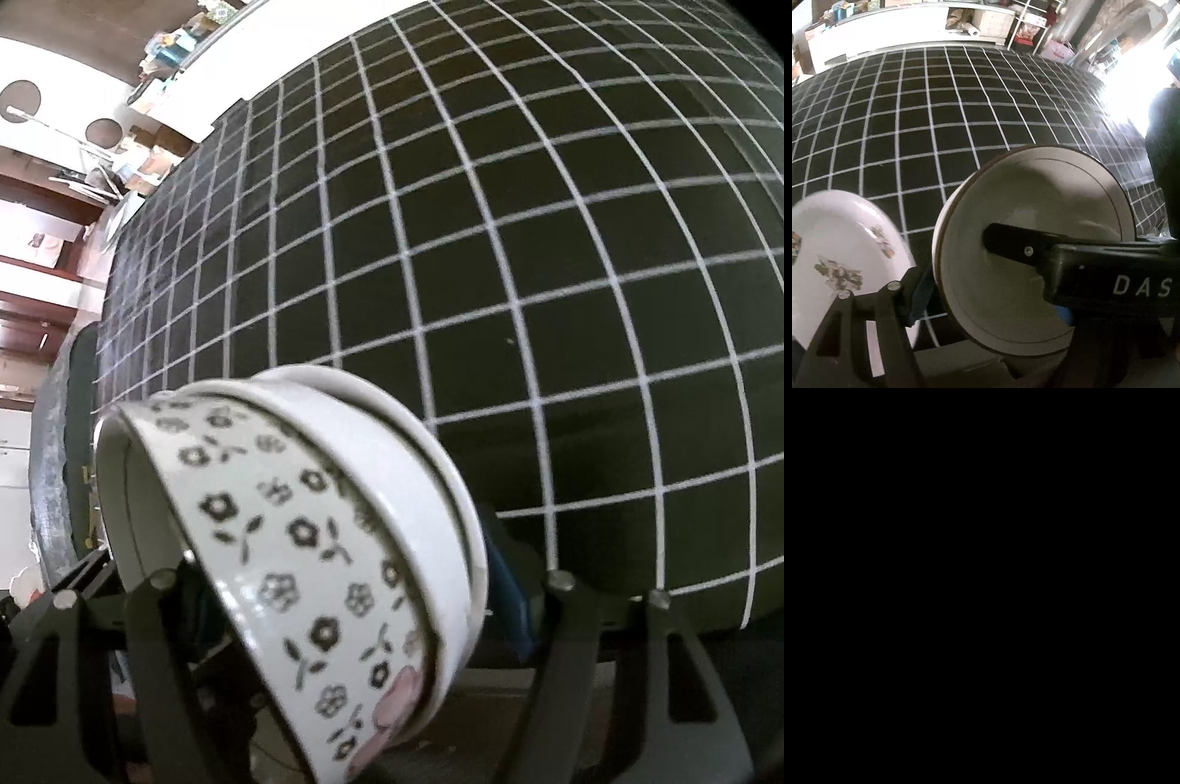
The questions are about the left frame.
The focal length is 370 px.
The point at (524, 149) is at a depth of 19.8 centimeters.
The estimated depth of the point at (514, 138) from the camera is 20.2 centimeters.
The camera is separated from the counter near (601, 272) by 17.1 centimeters.
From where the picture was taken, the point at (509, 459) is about 18.6 centimeters away.
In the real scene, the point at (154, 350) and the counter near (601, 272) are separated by 45.5 centimeters, point to point.
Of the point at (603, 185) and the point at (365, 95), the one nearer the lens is the point at (603, 185).
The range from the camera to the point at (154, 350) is 38.2 centimeters.
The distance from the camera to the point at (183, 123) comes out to 116.9 centimeters.
